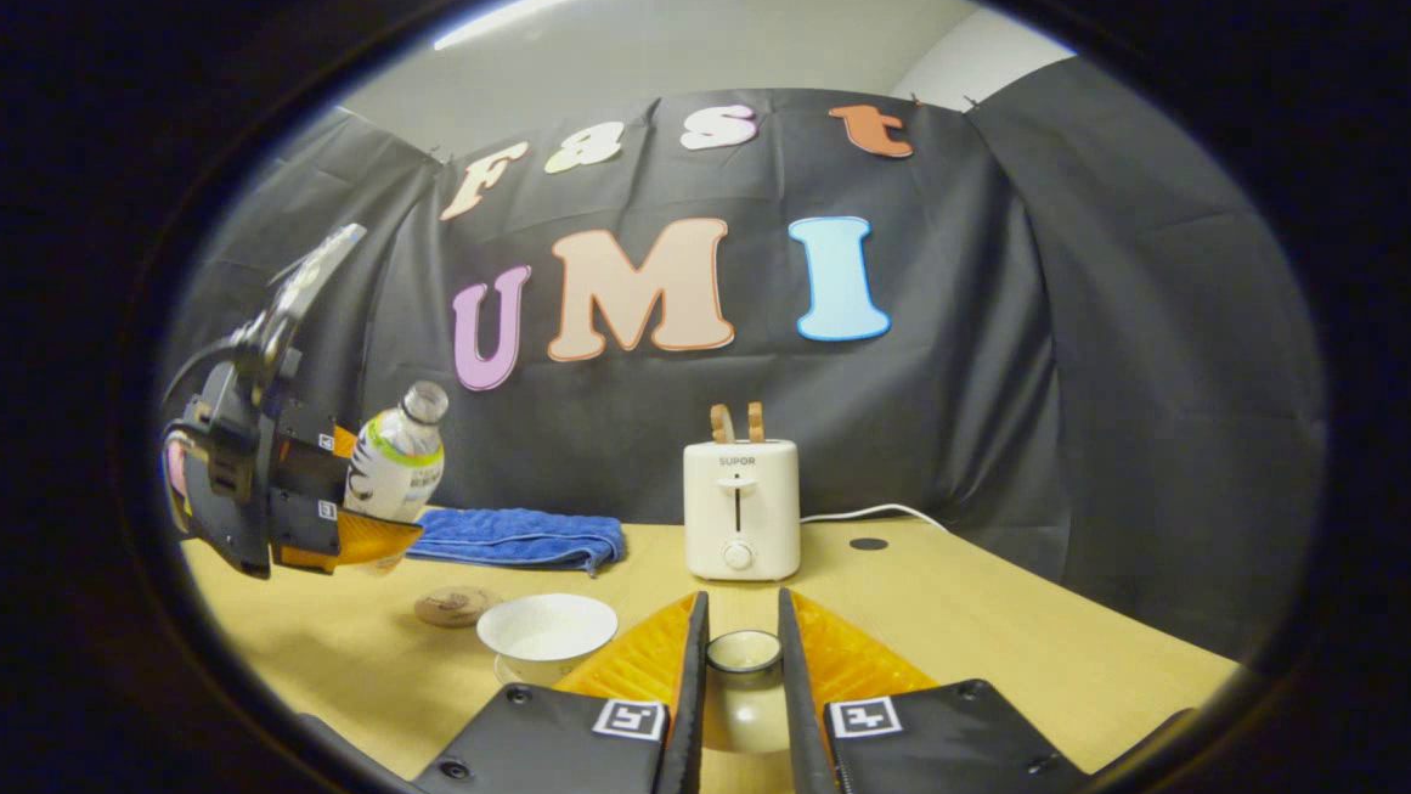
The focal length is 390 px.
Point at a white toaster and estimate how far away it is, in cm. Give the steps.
Location: (743, 473)
Edges: (685, 512), (799, 509)
Size in pixels = √((799 - 685)² + (512 - 509)²) = 114 px
Actual size ≈ 12.6 cm
Depth = focal length · actual size / size in pixels = 390 · 12.6 / 114 = 43.1 cm
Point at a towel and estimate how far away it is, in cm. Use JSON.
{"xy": [495, 536], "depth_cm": 43.4}
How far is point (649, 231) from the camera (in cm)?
72.1
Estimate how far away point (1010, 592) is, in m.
0.300
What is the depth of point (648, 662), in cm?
9.0
